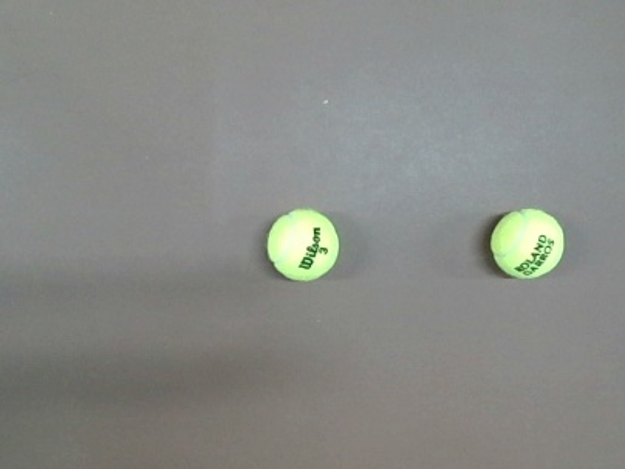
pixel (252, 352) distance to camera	24 in.
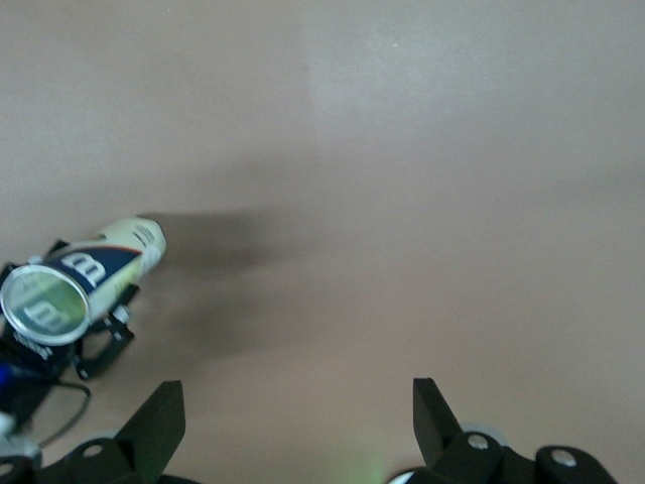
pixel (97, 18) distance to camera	18 in.
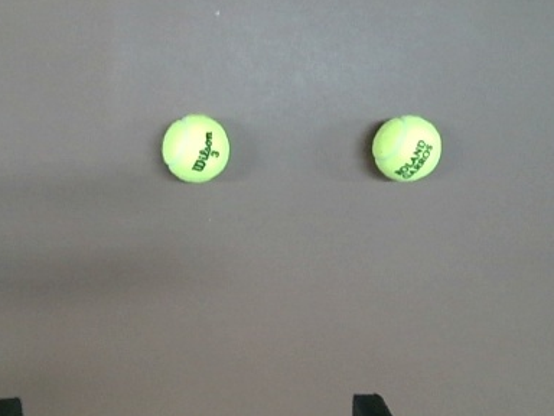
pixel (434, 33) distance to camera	24 in.
